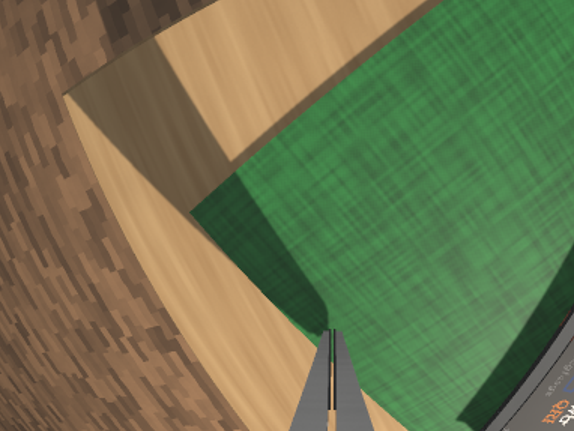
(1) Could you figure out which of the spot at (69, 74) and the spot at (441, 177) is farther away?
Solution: The spot at (69, 74).
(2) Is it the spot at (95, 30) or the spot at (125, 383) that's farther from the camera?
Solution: The spot at (125, 383).
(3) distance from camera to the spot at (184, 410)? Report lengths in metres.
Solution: Roughly 1.171 metres.
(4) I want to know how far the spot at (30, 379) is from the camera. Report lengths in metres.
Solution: Roughly 1.306 metres.
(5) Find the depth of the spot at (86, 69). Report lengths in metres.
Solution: Roughly 0.873 metres.
